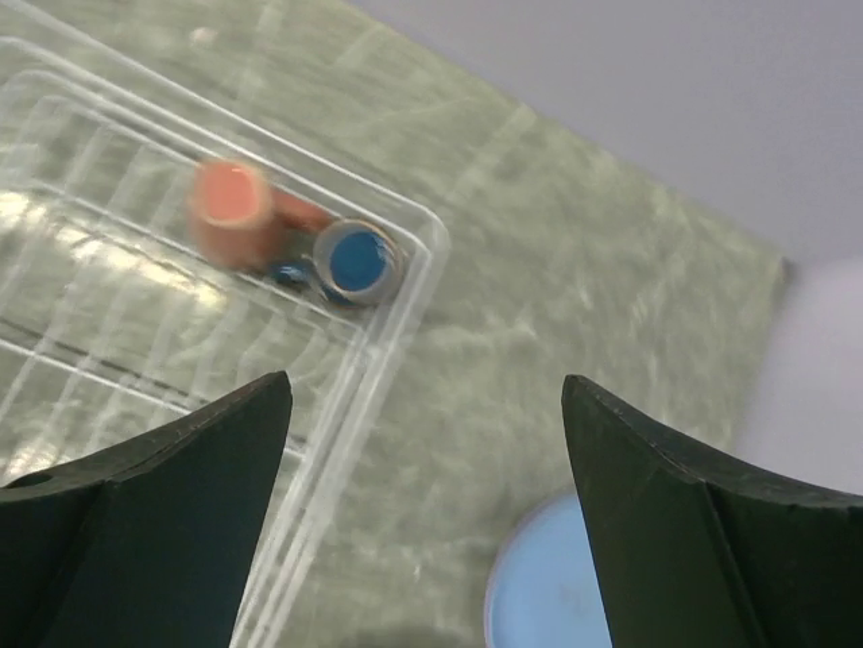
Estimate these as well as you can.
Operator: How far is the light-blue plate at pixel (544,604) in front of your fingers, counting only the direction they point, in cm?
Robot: 2.4
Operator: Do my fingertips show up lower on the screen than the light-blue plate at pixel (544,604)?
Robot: no
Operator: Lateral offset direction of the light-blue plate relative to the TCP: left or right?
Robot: right
